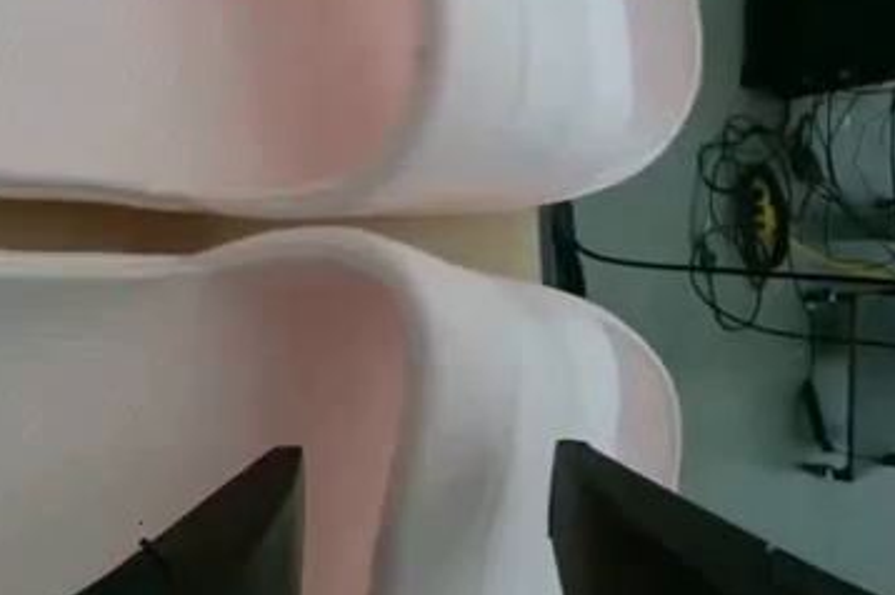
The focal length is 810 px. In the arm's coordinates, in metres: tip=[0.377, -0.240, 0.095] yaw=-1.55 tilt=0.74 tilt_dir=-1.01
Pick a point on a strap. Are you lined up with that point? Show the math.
Strap: pixel (506, 386)
Spot straight below the gripper: (424, 477)
Gap right in the image ≈ 0.013 m
Gap up in the image ≈ 0.012 m
Image right, in the arm's axes = (cos(yaw), sin(yaw)) = (cos(-1.55), sin(-1.55)) = (0.021, -1.000)
Image up, in the arm's axes = (-sin(yaw), cos(yaw)) = (1.000, 0.021)
Move = gap right × image right + gap up × image up = 0.013 × (0.021, -1.000) + 0.012 × (1.000, 0.021) = (0.012, -0.013) m
Goal = tip + move = (0.377, -0.240) + (0.012, -0.013) = (0.389, -0.253) m
Length of the move = √(0.012² + (-0.013)²) = 0.018 m
Lined up (within 0.02 m)? 0.018 < 0.02, so yes
